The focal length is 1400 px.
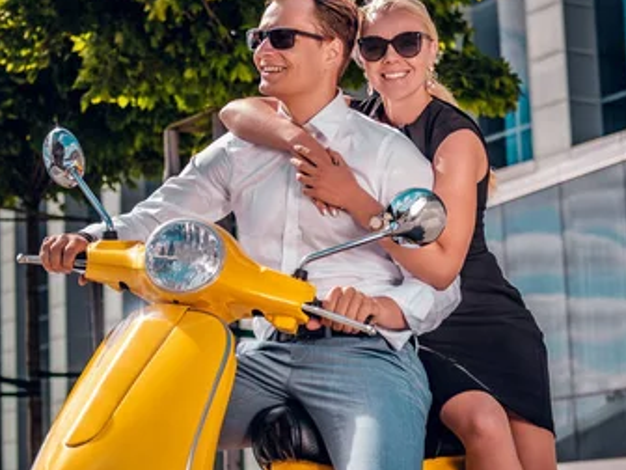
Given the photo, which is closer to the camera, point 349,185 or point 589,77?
point 349,185

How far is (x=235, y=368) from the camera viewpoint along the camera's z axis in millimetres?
3108

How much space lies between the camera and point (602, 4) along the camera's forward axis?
22.8m

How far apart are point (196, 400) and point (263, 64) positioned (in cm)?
95

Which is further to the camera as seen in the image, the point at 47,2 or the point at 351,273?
the point at 47,2

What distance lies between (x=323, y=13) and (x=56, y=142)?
0.73m

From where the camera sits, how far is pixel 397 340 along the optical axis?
3.26 metres

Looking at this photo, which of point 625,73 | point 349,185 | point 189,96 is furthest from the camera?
point 625,73

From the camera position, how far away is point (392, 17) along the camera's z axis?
3.94 meters

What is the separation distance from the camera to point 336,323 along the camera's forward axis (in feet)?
10.4

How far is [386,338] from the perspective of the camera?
128 inches

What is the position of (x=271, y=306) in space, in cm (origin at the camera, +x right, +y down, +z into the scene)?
(-9, 15, 300)

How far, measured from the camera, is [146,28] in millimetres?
8555

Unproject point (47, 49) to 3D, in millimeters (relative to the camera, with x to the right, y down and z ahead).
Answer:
(-1785, -1246, 9459)

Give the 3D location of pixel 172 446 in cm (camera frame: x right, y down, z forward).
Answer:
(-29, 43, 286)

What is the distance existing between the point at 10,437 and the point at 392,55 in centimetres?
3588

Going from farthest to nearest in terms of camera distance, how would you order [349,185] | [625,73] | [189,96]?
[625,73]
[189,96]
[349,185]

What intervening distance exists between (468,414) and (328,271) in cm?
60

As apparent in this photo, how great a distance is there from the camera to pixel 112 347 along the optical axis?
3.01 meters

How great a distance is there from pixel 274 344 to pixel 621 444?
19225 mm

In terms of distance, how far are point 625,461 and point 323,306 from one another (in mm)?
19287

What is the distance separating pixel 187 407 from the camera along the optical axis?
290 centimetres
